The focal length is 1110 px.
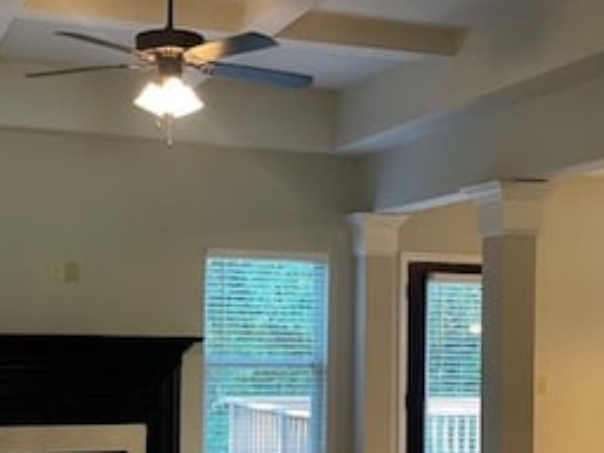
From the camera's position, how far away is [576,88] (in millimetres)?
5449

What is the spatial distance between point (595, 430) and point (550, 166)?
338cm

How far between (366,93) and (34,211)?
2186mm

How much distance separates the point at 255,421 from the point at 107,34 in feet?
9.79

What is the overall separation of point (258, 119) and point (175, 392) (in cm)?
184

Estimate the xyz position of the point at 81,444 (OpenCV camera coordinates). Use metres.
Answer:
(-1.37, 1.36, 6.77)

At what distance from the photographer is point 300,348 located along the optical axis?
7576 millimetres

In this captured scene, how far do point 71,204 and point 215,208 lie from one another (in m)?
0.95

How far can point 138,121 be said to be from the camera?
689 cm

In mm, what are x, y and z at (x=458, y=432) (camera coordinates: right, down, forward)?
(1138, 1500, 7981)

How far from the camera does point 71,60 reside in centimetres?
652

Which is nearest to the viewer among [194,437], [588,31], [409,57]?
[588,31]

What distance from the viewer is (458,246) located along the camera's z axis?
8.14 meters

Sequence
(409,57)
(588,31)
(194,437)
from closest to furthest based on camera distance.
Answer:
(588,31), (409,57), (194,437)

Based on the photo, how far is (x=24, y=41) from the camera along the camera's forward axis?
6.15 metres

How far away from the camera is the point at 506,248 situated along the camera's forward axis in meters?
6.01

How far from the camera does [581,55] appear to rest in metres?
4.90

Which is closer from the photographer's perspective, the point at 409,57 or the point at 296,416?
the point at 409,57

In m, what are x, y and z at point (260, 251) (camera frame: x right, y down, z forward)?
(-0.28, 0.17, 7.47)

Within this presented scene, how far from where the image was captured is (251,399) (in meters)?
7.39

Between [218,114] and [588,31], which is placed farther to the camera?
[218,114]

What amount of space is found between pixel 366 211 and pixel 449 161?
111 cm
